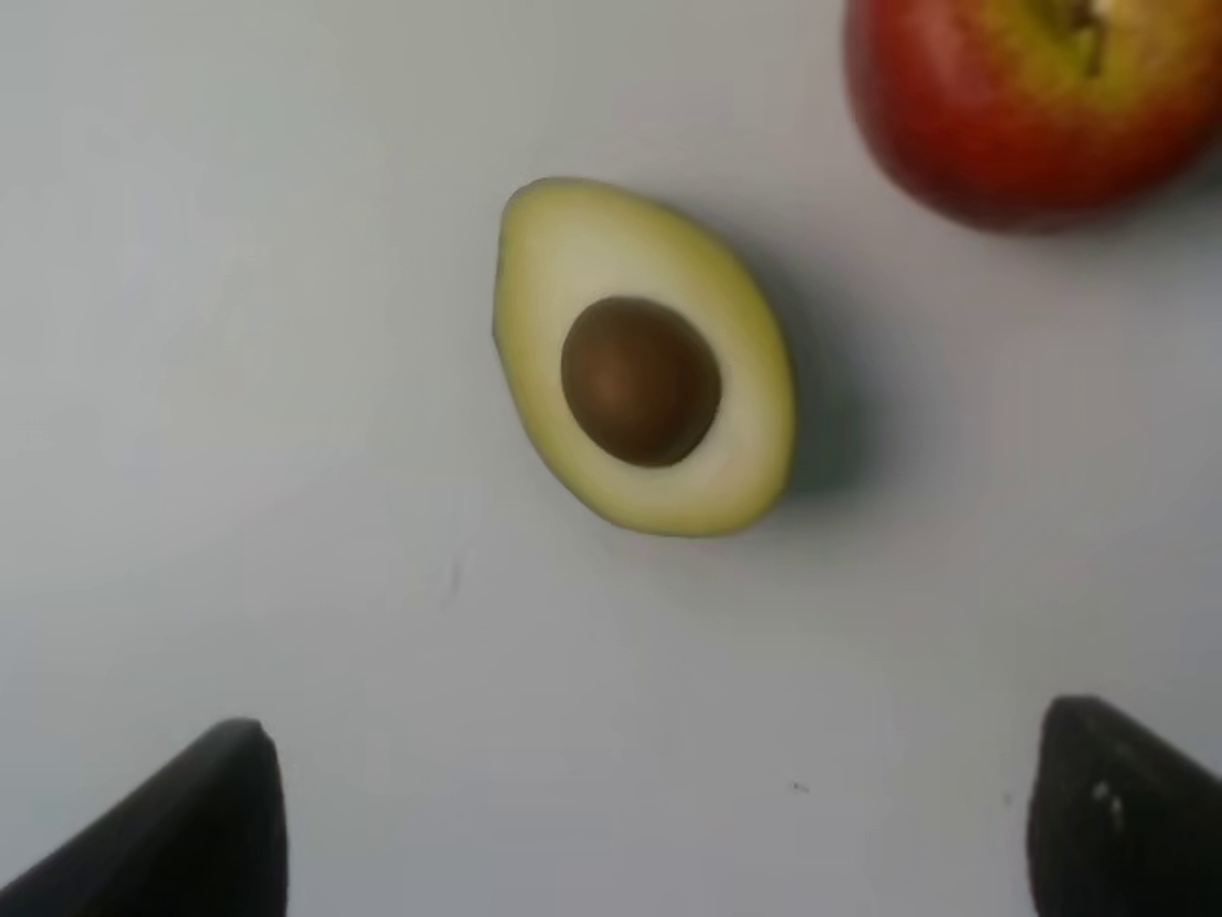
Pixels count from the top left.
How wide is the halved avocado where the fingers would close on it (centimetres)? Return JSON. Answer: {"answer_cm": 6.6}
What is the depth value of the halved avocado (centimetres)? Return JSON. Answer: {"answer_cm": 25.0}
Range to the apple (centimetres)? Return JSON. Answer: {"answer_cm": 21.8}
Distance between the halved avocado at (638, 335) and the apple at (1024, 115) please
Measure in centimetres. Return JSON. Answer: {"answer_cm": 8.6}
